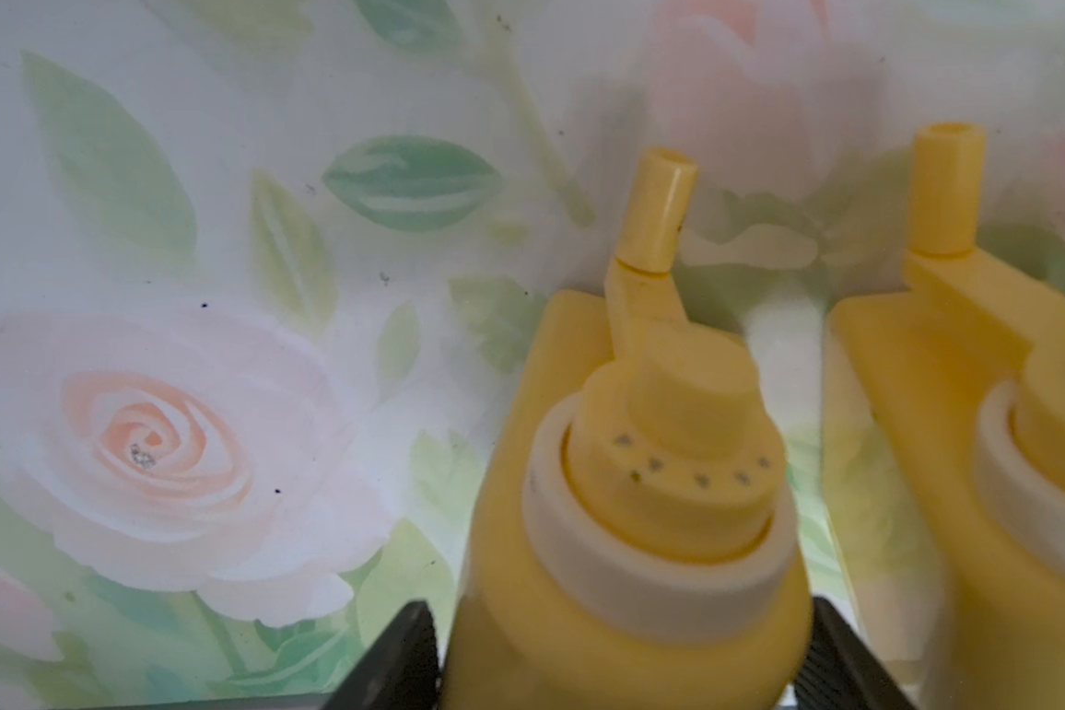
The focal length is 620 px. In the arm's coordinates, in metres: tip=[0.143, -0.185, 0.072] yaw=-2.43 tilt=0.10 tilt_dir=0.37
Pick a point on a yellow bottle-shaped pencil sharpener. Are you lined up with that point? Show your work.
Yellow bottle-shaped pencil sharpener: pixel (633, 622)
Going straight down, the gripper lands at: (624, 639)
Error right in the picture: about 0.003 m
Error up in the picture: about 0.028 m
Picture right, in the arm's axes = (cos(yaw), sin(yaw)) = (cos(-2.43), sin(-2.43)) = (-0.757, -0.653)
Picture up, in the arm's axes = (-sin(yaw), cos(yaw)) = (0.653, -0.757)
Move = error right * picture right + error up * picture up = 0.003 * (-0.757, -0.653) + 0.028 * (0.653, -0.757) = (0.016, -0.023) m
New position = tip + move = (0.143, -0.185) + (0.016, -0.023) = (0.159, -0.208) m
Length of the move = sqrt(0.016^2 + (-0.023)^2) = 0.028 m
Lined up (within 0.02 m)? 0.028 >= 0.02, so no
